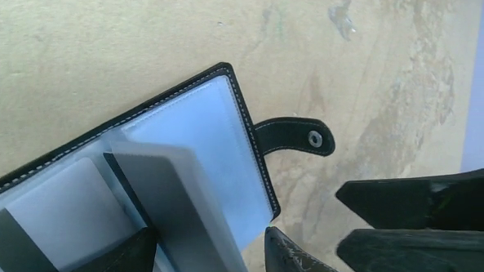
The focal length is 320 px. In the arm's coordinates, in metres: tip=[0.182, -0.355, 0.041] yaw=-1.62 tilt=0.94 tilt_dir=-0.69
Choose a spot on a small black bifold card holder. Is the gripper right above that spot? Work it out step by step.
Small black bifold card holder: pixel (89, 243)
Going straight down, the gripper lands at: (176, 221)
Offset right in the image ≈ -0.048 m
Offset up in the image ≈ 0.001 m
Image right, in the arm's axes = (cos(yaw), sin(yaw)) = (cos(-1.62), sin(-1.62)) = (-0.049, -0.999)
Image up, in the arm's axes = (-sin(yaw), cos(yaw)) = (0.999, -0.049)
Move = offset right × image right + offset up × image up = -0.048 × (-0.049, -0.999) + 0.001 × (0.999, -0.049) = (0.003, 0.048) m
Target = tip + move = (0.182, -0.355) + (0.003, 0.048) = (0.185, -0.307) m
Distance to move = √(0.003² + 0.048²) = 0.048 m
Lined up (within 0.02 m)? 0.048 ≥ 0.02, so no
